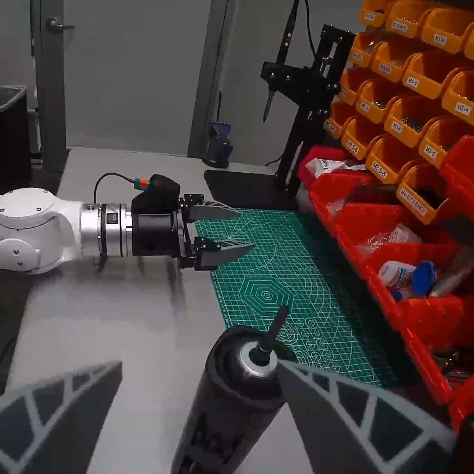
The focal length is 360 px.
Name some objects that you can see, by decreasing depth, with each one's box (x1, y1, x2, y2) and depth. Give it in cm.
orange plastic bin: [323, 102, 357, 139], 73.6 cm
red plastic bin: [297, 146, 356, 190], 69.1 cm
orange plastic bin: [341, 116, 384, 161], 68.5 cm
red plastic bin: [309, 171, 379, 236], 61.8 cm
orange plastic bin: [366, 135, 419, 184], 61.2 cm
orange plastic bin: [384, 95, 447, 148], 56.7 cm
green cutting mat: [196, 209, 418, 387], 55.2 cm
red plastic bin: [335, 203, 458, 330], 54.4 cm
white bottle: [379, 260, 416, 289], 45.0 cm

